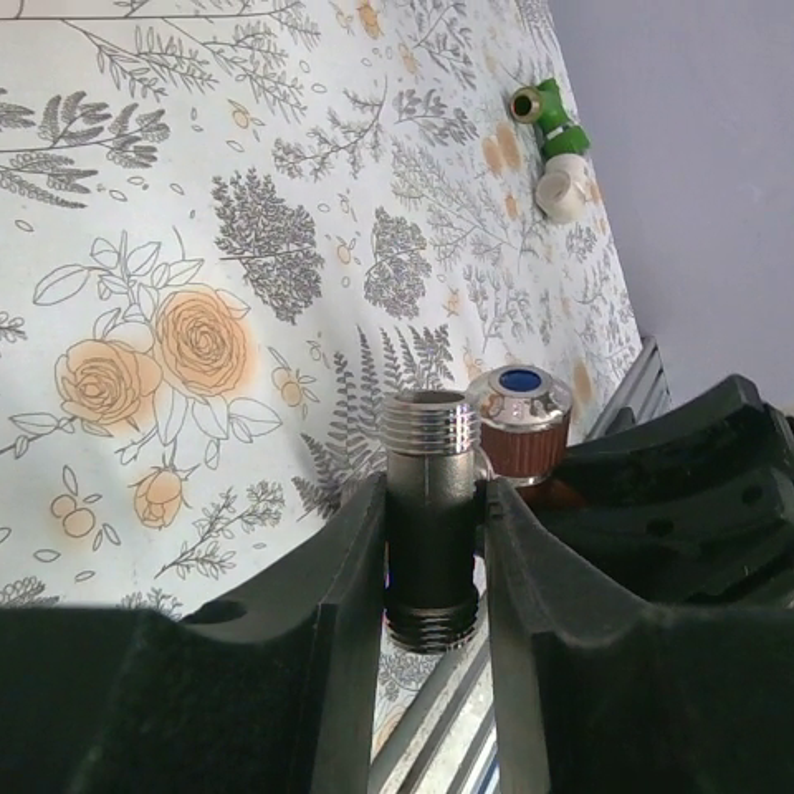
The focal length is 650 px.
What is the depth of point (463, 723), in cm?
32.2
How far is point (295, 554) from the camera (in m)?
0.096
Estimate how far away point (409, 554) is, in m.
0.127
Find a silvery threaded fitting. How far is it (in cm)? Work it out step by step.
Pixel: (430, 429)
Edges: (430, 391), (430, 652)
Apparent size = 652 - 391 = 261 px
Actual size: about 5.2 cm
Distance from the camera = focal length * actual size / apparent size = 650 * 5.2 / 261 = 13.0 cm
